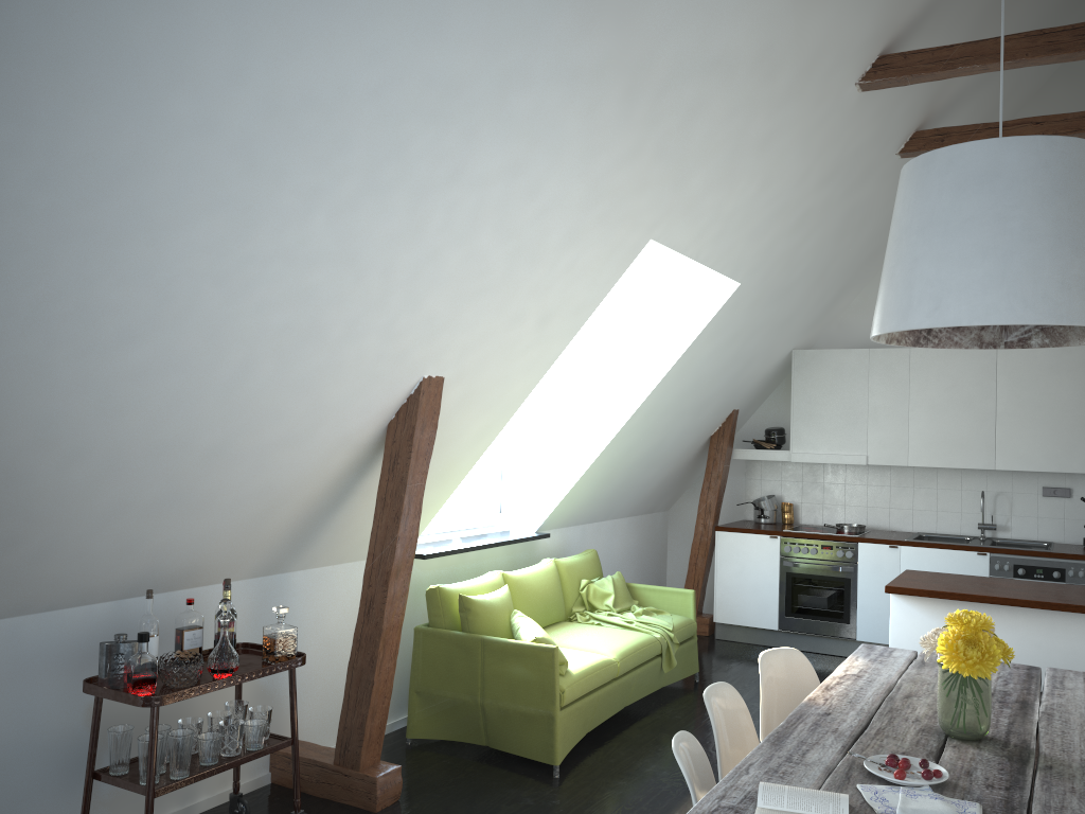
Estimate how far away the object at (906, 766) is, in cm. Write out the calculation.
Edge pixels: (879, 764), (944, 774)
Actual size ≈ 16.9 cm
Size in pixels = √((944 - 879)² + (774 - 764)²) = 66 px
Focal length ≈ 940 px
Depth = focal length · actual size / size in pixels = 940 · 16.9 / 66 = 240.7 cm
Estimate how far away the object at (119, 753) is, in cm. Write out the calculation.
Edge pixels: (120, 724), (120, 776)
Actual size ≈ 18.3 cm
Size in pixels = 776 - 724 = 52 px
Depth = focal length · actual size / size in pixels = 940 · 18.3 / 52 = 330.8 cm
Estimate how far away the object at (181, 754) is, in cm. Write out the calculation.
Edge pixels: (180, 728), (179, 780)
Actual size ≈ 18.4 cm
Size in pixels = √((180 - 179)² + (780 - 728)²) = 52 px
Depth = focal length · actual size / size in pixels = 940 · 18.4 / 52 = 332.6 cm
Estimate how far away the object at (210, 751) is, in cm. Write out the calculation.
Edge pixels: (210, 731), (210, 766)
Actual size ≈ 12.8 cm
Size in pixels = 766 - 731 = 35 px
Depth = focal length · actual size / size in pixels = 940 · 12.8 / 35 = 343.8 cm
